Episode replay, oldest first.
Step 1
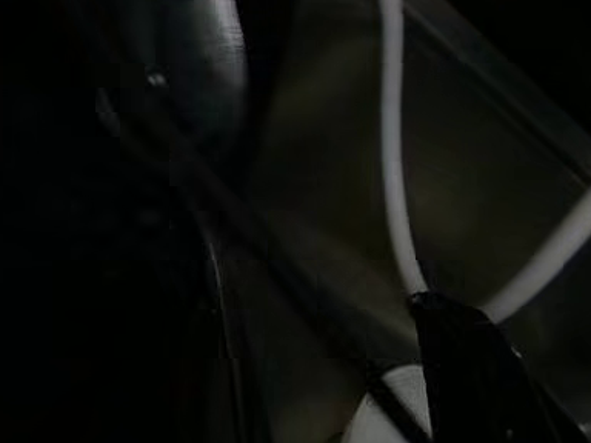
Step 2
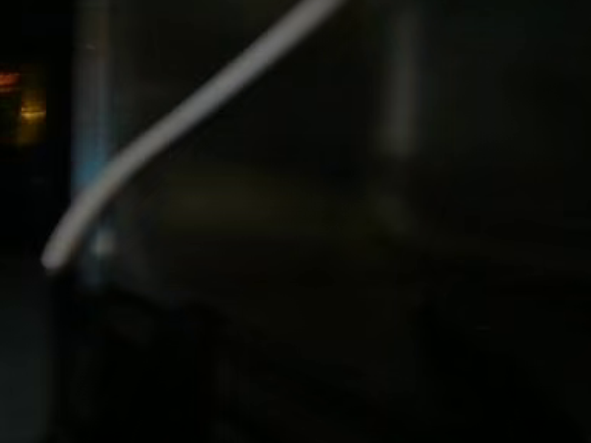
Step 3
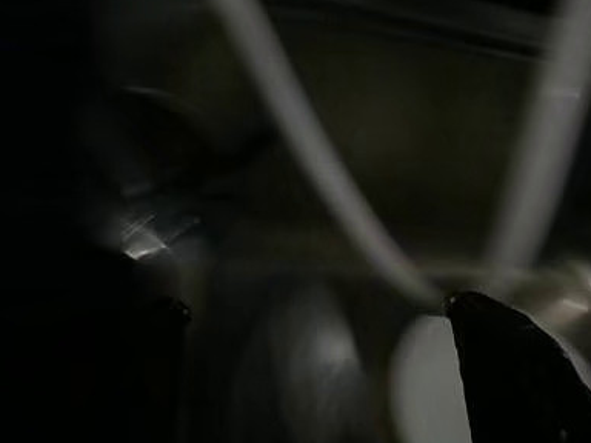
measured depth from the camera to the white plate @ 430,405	422 mm
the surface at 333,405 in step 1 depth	441 mm
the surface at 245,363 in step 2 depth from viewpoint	160 mm
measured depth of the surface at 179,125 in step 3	305 mm
